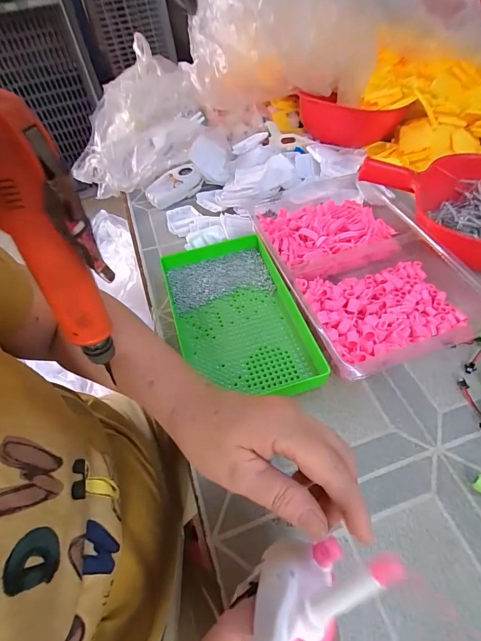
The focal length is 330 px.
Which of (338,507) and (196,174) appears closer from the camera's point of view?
(338,507)

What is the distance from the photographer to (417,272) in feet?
1.487

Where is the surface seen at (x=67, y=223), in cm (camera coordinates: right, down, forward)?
(-9.3, -5.2, 17.8)

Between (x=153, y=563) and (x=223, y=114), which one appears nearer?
(x=153, y=563)

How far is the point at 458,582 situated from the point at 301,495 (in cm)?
19.5

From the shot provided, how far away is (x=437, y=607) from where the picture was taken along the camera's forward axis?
0.860ft

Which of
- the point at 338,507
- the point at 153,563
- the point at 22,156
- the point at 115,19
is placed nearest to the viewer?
the point at 22,156

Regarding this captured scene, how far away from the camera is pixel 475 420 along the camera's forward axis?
0.346 m

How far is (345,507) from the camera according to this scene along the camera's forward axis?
0.196m

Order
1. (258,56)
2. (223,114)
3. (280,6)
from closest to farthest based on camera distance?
(280,6)
(258,56)
(223,114)

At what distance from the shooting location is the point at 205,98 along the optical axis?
662 millimetres

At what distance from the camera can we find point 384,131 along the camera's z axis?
63.4cm

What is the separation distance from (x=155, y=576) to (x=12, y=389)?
0.738 ft

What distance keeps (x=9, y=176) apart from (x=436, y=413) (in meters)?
0.410

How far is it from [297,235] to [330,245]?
0.050 m

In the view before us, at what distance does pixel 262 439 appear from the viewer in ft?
0.673

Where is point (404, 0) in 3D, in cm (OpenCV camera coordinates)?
(31.6, -61.7, 63.9)

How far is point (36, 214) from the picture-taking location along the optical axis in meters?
0.171

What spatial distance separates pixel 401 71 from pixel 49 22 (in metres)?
1.757

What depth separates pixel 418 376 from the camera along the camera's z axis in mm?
378

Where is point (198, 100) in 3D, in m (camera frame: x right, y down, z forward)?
(-0.085, -0.443, 0.667)

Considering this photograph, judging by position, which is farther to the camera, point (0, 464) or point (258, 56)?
point (258, 56)

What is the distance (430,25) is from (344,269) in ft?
2.200
